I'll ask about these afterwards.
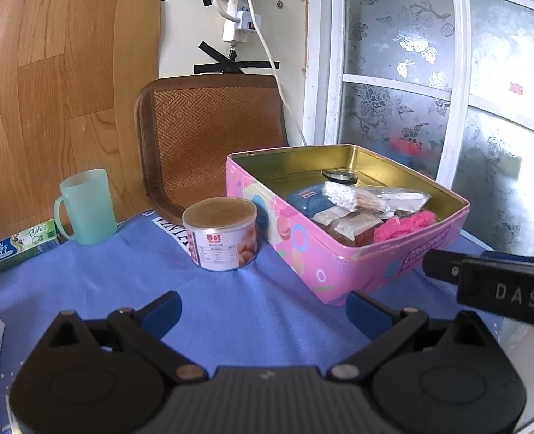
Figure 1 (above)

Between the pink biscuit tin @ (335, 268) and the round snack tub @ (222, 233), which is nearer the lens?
The pink biscuit tin.
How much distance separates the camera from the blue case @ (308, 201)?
0.365 m.
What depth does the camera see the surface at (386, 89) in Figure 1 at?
0.556 m.
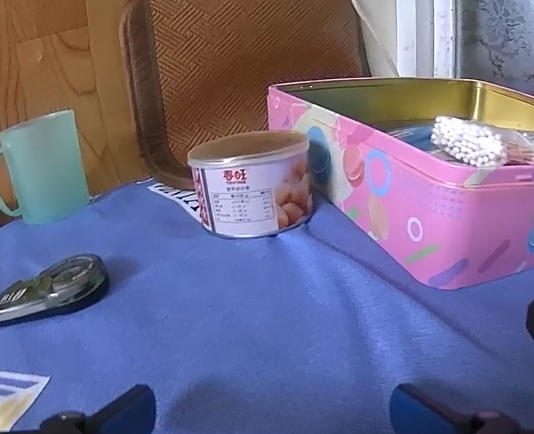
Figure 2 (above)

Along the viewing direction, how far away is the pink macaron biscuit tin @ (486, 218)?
0.200 m.
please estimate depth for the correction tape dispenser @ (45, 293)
0.222 m.
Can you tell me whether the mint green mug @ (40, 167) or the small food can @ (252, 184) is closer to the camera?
The small food can.
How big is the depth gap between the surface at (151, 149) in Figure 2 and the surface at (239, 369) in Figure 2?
0.321 m.
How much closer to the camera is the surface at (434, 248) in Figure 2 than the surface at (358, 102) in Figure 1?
0.416 m.
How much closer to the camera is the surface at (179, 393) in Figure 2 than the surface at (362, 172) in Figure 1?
0.399 m.
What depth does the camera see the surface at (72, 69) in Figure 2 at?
0.448 m.
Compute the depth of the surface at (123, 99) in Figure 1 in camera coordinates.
0.386 m.
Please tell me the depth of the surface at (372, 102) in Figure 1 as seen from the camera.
0.600 m.
